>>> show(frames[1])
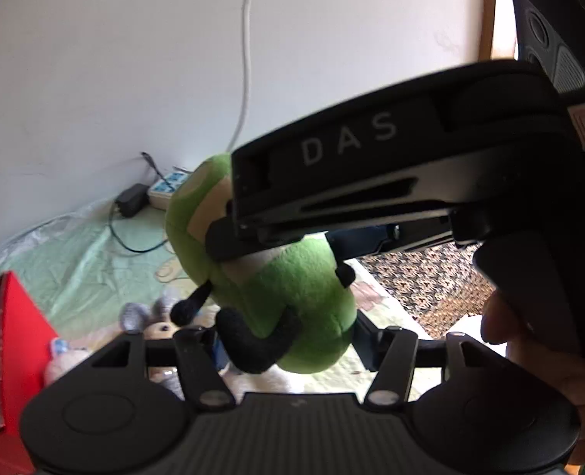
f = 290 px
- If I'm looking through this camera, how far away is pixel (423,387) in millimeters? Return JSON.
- {"estimate_mm": 238}
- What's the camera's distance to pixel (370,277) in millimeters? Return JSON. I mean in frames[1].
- {"estimate_mm": 375}
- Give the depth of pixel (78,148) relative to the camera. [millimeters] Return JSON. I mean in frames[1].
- {"estimate_mm": 430}
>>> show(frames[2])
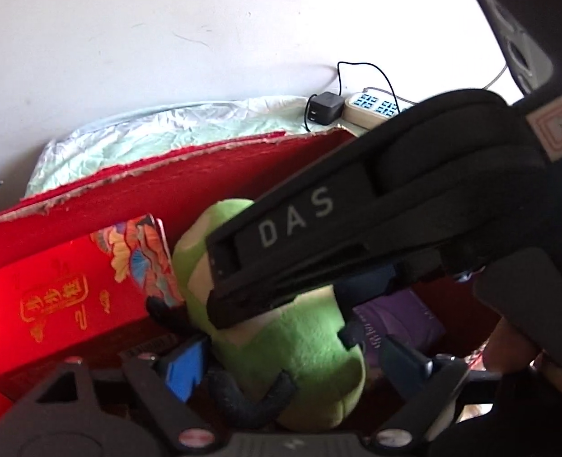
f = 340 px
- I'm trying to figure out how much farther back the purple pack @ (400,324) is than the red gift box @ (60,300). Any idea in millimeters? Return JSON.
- {"estimate_mm": 47}
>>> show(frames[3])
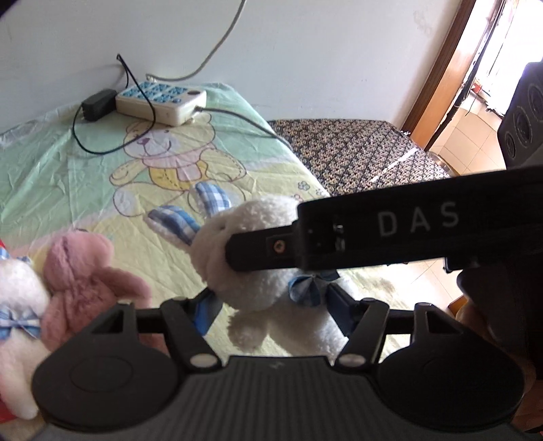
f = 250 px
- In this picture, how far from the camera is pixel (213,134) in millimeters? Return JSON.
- {"estimate_mm": 355}
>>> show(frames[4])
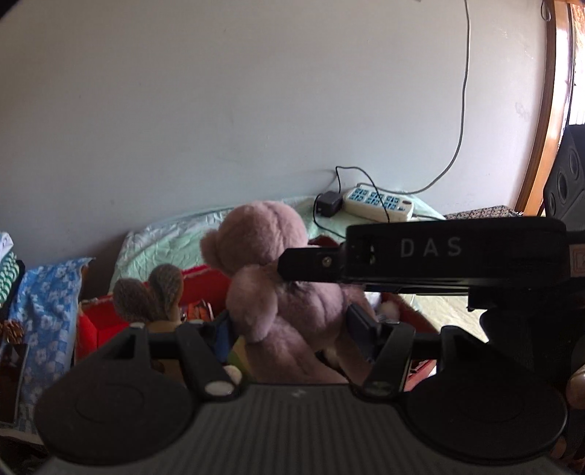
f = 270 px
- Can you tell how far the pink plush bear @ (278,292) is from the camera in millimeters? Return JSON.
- {"estimate_mm": 130}
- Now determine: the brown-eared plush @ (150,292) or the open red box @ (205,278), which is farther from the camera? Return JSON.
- {"estimate": "open red box"}
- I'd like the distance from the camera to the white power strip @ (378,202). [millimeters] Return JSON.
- {"estimate_mm": 605}
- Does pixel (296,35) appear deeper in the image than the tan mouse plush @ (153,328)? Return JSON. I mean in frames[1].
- {"estimate": true}
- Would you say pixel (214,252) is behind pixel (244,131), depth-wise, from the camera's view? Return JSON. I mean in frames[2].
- {"estimate": false}
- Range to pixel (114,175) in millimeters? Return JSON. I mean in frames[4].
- {"estimate_mm": 464}
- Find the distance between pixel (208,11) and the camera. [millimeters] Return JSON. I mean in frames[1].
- {"estimate_mm": 409}
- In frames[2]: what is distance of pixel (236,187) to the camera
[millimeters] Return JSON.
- {"estimate_mm": 233}
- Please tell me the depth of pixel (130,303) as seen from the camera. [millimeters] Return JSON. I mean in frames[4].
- {"estimate_mm": 185}
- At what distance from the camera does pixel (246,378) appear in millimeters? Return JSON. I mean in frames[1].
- {"estimate_mm": 222}
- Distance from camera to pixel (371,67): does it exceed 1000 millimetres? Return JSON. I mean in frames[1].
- {"estimate": false}
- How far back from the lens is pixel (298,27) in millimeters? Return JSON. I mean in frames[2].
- {"estimate_mm": 492}
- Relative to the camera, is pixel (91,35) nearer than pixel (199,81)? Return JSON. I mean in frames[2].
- {"estimate": true}
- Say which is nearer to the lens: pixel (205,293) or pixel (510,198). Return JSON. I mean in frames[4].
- {"estimate": "pixel (205,293)"}
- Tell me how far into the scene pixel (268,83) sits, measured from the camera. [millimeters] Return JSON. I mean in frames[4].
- {"estimate_mm": 490}
